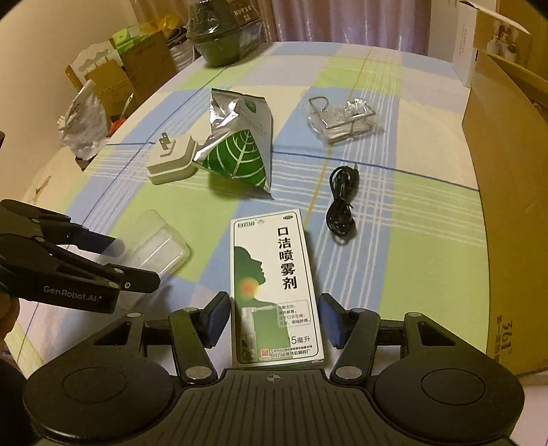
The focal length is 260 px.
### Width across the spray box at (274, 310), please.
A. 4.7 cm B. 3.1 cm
A. 4.7 cm

